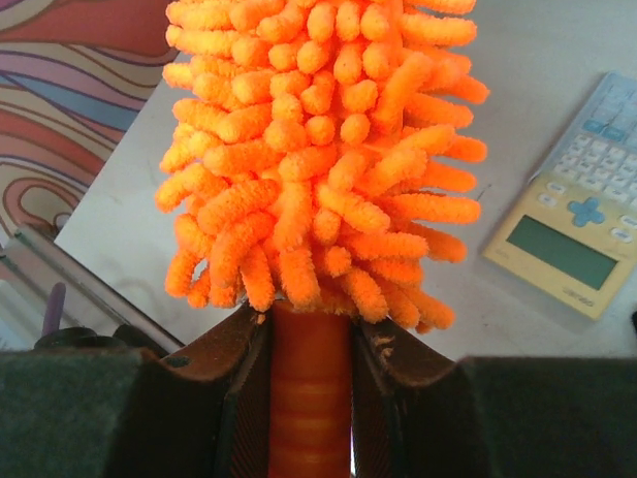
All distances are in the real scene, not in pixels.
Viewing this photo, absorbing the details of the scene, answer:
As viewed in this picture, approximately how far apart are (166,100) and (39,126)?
141mm

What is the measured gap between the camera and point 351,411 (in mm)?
110

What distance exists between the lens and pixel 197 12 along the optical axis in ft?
0.36

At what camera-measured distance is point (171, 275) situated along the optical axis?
0.365 feet

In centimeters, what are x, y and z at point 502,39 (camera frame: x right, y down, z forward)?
(15.3, -16.6, 34.0)

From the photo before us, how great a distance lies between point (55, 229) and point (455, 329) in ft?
1.59

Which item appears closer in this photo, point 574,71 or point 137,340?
point 574,71

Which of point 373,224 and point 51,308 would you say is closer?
point 373,224

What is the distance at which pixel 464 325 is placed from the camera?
27.6 centimetres

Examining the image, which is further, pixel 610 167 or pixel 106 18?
pixel 106 18

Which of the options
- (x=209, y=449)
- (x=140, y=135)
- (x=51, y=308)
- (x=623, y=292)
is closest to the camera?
(x=209, y=449)

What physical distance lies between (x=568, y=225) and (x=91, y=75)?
0.50 meters

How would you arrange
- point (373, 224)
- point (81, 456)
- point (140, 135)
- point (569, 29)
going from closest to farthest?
point (81, 456) < point (373, 224) < point (569, 29) < point (140, 135)

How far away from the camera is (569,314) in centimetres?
25.7

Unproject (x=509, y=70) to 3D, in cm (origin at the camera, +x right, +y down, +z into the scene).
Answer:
(15.4, -13.6, 32.8)

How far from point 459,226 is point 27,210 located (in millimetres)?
475

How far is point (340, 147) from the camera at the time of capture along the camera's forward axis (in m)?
0.11

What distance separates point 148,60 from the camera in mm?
512

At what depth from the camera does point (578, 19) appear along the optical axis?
32.3 cm

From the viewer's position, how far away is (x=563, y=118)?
0.985ft

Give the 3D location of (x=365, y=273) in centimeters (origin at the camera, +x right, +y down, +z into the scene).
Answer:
(1.3, 0.9, 10.9)

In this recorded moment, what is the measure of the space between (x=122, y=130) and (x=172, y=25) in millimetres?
460
